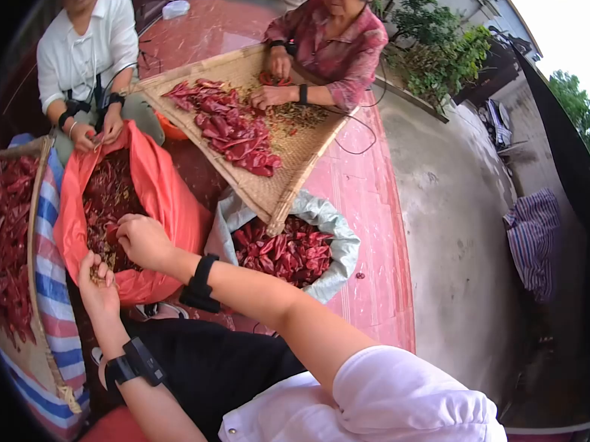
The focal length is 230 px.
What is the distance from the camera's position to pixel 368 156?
183.8cm

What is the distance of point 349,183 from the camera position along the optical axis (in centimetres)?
149.6

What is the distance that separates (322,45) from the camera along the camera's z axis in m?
0.65

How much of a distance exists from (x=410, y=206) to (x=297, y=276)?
2.40 metres

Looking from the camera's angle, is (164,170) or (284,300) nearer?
(284,300)

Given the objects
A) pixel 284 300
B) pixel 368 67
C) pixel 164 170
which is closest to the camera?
pixel 284 300

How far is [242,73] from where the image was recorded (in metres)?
0.71

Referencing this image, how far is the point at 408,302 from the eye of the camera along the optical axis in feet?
6.24

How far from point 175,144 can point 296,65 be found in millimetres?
646

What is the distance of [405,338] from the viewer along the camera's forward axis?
5.506 feet

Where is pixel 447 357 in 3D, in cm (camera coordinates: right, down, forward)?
(188.4, 181.0, 211.2)

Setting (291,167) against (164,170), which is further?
(291,167)

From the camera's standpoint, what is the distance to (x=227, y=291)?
11.79 inches

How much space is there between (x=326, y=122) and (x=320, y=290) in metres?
0.56

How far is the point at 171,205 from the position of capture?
0.49 m

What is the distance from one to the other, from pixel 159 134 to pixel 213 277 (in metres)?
0.69

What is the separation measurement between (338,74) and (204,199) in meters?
0.76

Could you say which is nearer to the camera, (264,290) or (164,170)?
(264,290)

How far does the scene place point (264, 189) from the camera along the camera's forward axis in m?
0.55

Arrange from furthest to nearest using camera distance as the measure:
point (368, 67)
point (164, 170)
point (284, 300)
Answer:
point (368, 67) → point (164, 170) → point (284, 300)

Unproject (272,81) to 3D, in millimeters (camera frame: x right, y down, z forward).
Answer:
(-103, -528, 769)

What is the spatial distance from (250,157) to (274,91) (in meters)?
0.25

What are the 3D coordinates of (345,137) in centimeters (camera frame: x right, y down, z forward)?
(36.2, -61.7, 159.3)
